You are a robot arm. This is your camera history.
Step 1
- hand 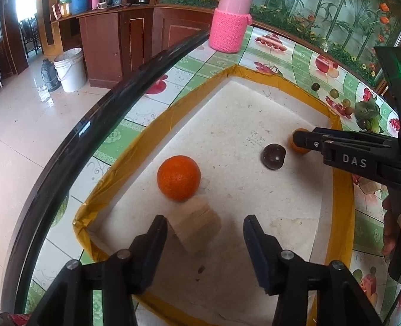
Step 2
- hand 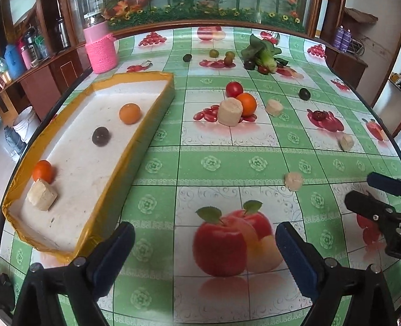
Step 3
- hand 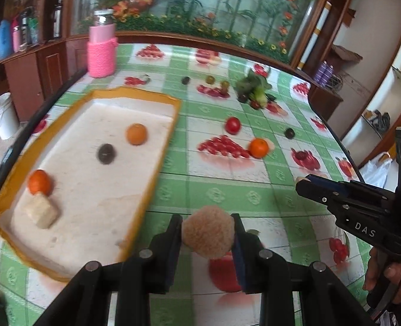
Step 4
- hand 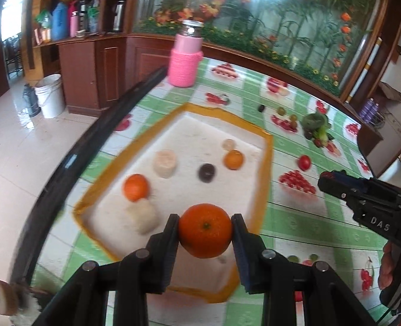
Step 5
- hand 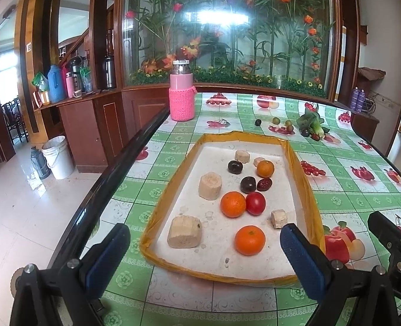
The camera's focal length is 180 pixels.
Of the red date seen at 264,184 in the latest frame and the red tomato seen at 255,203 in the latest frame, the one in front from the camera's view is the red tomato.
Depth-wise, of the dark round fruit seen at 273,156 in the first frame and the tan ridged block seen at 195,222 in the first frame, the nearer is the tan ridged block.
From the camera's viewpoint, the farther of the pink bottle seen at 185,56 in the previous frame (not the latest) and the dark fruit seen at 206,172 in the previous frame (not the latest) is the pink bottle.
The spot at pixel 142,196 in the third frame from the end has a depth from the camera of 20.8 cm.
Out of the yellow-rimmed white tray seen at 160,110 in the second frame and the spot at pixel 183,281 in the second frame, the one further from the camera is the yellow-rimmed white tray seen at 160,110 in the second frame.
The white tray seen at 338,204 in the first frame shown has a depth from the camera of 14.0 cm.
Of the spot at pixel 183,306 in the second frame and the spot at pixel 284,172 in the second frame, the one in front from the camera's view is the spot at pixel 183,306 in the second frame.
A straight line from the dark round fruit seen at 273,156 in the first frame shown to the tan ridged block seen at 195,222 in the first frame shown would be 11.0 cm long.
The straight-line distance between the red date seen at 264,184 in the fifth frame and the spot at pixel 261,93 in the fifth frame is 117.6 cm.
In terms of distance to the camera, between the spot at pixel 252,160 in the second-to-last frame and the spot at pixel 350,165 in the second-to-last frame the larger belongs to the spot at pixel 350,165 in the second-to-last frame.
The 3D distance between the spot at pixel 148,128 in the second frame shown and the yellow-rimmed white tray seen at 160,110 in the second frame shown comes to 4.2 cm.
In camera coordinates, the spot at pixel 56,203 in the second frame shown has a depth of 17.5 cm.
